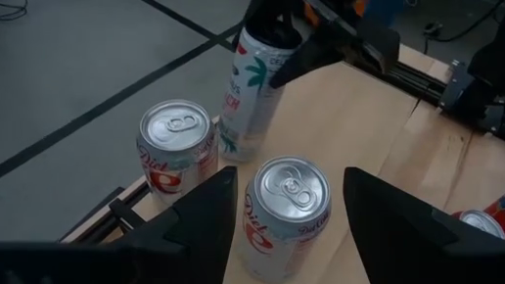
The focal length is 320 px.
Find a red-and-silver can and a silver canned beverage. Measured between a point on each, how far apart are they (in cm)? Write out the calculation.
Red-and-silver can: pixel (287, 193), depth ≈ 22.0 cm
Silver canned beverage: pixel (176, 139), depth ≈ 24.0 cm
Gap in the image plane ≈ 9.0 cm
Depth gap = 24.0 − 22.0 = 2.0 cm
Straight-line distance = √(gap in the image plane² + depth gap²) = √(9.0² + 2.0²) = 9.2 cm
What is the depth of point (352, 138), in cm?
42.6
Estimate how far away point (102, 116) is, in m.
1.651
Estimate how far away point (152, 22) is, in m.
2.270
